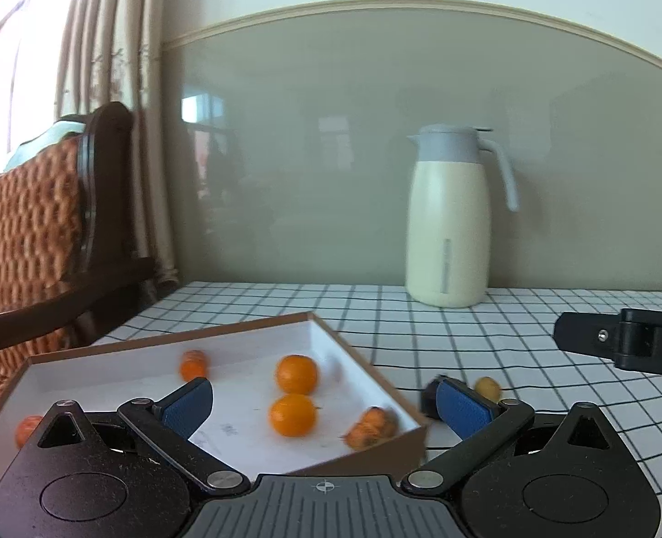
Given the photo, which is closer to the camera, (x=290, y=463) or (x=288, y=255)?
(x=290, y=463)

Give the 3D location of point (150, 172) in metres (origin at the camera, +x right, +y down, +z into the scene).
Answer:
(-0.370, -0.207, 0.619)

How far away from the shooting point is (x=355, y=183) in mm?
609

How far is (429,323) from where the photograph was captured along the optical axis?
0.442 metres

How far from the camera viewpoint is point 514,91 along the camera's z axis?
1.684 feet

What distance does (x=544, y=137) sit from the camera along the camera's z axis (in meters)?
0.521

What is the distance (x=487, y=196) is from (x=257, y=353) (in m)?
0.396

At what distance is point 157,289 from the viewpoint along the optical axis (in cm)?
67.4

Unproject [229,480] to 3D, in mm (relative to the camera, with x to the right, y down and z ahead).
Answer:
(-20, 42, 57)

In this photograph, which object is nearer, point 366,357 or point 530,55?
point 366,357

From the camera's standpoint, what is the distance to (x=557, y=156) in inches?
20.61

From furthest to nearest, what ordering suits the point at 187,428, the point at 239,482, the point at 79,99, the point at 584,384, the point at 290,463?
the point at 79,99 > the point at 584,384 > the point at 290,463 > the point at 187,428 > the point at 239,482

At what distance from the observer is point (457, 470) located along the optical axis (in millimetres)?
59

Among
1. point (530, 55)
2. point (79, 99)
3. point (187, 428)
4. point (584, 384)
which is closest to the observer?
point (187, 428)

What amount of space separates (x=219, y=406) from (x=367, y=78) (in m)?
0.580

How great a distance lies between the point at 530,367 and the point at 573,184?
432mm

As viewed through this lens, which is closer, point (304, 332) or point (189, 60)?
point (304, 332)

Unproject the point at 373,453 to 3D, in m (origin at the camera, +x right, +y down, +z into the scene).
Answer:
(0.024, 0.102, 0.169)

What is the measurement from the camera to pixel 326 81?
22.57 inches

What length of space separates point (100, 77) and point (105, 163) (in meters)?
0.250

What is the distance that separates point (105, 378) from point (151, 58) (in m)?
0.650

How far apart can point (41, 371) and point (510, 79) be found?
2.746ft

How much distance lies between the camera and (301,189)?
0.629m
